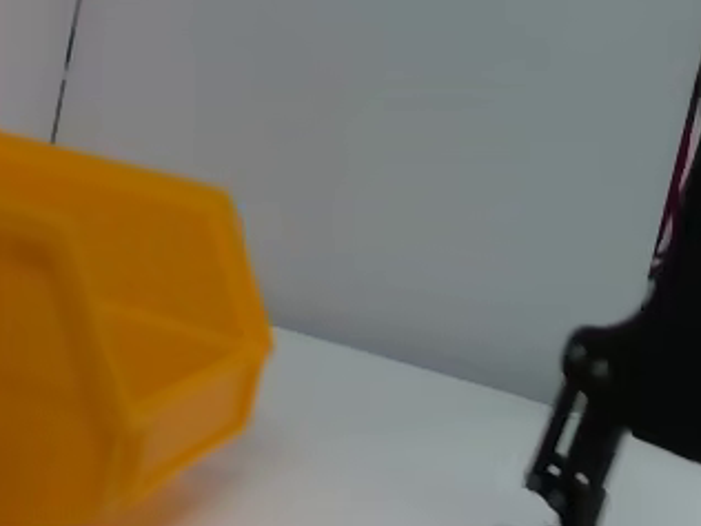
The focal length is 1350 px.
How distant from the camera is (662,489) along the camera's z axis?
0.687m

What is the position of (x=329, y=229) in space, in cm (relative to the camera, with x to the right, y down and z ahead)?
(-1.4, -2.1, 86.6)

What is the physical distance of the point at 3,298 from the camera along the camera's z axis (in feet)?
1.469

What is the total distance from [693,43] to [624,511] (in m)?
0.306

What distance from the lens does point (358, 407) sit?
2.333 feet

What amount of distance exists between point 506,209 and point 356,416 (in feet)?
0.666

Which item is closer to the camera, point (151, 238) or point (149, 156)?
point (151, 238)

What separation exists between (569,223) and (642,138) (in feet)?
0.223

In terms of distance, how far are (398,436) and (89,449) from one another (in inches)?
10.18

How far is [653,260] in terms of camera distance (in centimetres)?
82.3

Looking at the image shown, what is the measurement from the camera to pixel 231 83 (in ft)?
2.864

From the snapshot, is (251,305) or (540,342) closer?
(251,305)

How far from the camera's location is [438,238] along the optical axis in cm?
85.0

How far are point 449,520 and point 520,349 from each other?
0.906 feet

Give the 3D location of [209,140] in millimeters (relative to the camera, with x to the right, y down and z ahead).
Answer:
(-92, -80, 881)

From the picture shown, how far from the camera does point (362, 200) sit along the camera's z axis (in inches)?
33.83

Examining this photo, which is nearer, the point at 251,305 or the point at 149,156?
the point at 251,305

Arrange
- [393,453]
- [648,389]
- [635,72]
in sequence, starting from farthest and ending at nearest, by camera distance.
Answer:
[635,72] → [393,453] → [648,389]

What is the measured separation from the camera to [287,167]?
0.869 metres

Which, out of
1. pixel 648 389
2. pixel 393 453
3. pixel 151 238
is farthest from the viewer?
pixel 393 453

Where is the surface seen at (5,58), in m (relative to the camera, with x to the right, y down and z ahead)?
(-0.211, -0.125, 0.825)

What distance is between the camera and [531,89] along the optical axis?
32.59 inches

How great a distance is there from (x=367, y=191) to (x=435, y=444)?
0.741ft
